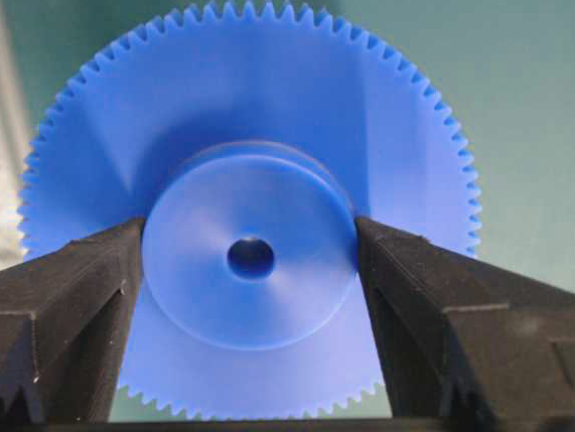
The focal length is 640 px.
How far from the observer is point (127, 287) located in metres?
0.149

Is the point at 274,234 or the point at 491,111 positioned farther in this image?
the point at 491,111

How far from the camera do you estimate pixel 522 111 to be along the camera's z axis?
0.258 metres

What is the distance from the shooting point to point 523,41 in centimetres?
24.7

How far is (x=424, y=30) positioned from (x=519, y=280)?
0.513ft

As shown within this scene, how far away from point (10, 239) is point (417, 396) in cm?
17.2

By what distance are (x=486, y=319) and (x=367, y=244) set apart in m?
0.059

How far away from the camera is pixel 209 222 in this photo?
158 mm

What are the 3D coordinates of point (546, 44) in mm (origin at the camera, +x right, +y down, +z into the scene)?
(100, -66, 248)

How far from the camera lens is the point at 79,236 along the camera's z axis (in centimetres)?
17.6

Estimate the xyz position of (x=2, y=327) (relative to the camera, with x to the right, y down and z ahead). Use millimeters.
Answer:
(-43, 17, 95)

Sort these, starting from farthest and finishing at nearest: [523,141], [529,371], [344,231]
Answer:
1. [523,141]
2. [344,231]
3. [529,371]

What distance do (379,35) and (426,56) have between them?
0.020 m

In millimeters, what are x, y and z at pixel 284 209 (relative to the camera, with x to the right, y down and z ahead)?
(-1, -1, 157)

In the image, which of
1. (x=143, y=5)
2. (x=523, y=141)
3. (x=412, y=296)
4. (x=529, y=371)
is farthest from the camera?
(x=523, y=141)

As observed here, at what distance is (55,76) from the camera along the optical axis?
24.7cm

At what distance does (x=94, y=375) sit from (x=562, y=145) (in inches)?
8.27

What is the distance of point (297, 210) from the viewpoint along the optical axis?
0.157 metres

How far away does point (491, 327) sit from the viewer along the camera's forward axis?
93 millimetres

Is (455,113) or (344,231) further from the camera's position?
(455,113)

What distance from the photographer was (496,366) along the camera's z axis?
8.8 centimetres

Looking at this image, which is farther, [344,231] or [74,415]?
[344,231]
